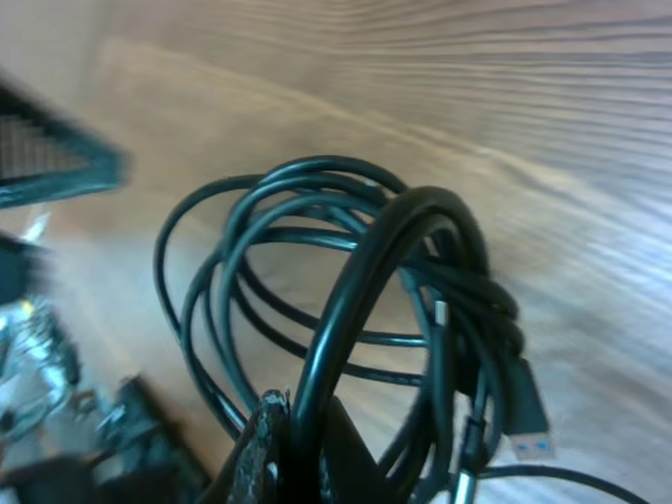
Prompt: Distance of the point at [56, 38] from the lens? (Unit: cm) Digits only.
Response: 64.9

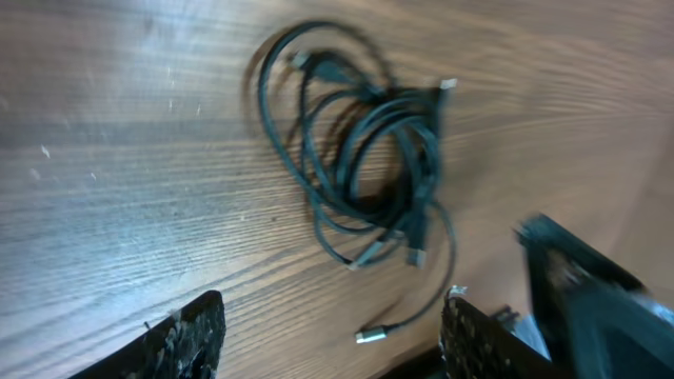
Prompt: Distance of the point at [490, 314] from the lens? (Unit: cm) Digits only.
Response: 49.0

